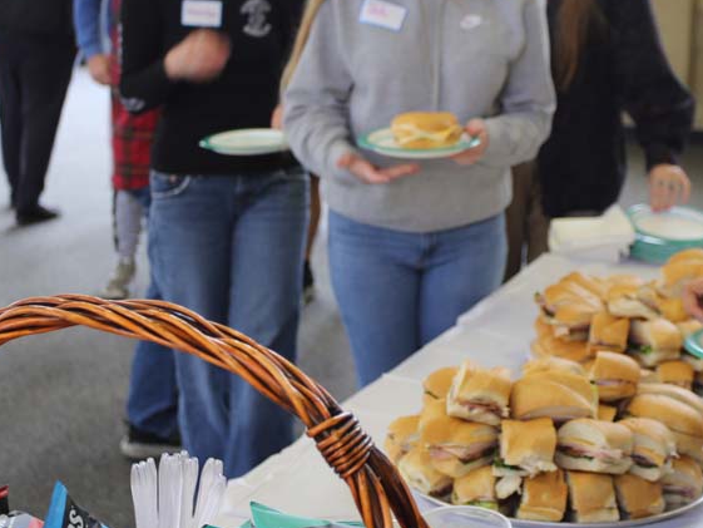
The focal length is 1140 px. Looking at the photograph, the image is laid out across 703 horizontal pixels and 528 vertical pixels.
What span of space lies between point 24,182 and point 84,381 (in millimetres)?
1982

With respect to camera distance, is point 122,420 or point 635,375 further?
point 122,420

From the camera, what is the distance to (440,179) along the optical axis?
1918 mm

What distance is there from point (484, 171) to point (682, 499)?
849mm

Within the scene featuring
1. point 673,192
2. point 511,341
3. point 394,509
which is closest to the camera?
point 394,509

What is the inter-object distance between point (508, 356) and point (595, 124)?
3.26ft

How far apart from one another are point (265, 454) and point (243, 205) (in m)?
0.49

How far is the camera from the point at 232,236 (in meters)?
2.26

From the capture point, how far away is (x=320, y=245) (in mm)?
5026

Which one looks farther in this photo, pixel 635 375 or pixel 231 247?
pixel 231 247

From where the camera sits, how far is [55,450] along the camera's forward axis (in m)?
2.93

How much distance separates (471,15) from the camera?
191cm

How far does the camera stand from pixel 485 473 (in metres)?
1.17

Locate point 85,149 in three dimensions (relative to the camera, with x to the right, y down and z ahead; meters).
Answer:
(-1.59, -0.69, 6.92)

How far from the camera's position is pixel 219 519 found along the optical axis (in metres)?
1.22

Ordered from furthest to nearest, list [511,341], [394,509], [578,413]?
[511,341] > [578,413] > [394,509]

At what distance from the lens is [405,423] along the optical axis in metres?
1.30

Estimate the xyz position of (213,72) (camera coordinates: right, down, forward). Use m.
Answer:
(-0.26, -0.36, 2.18)

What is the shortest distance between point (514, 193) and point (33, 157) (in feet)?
9.76

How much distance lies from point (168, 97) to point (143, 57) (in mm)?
96

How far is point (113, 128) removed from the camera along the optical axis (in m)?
3.49

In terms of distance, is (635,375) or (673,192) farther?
(673,192)

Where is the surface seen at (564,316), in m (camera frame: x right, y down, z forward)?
(0.29, 0.07, 1.54)
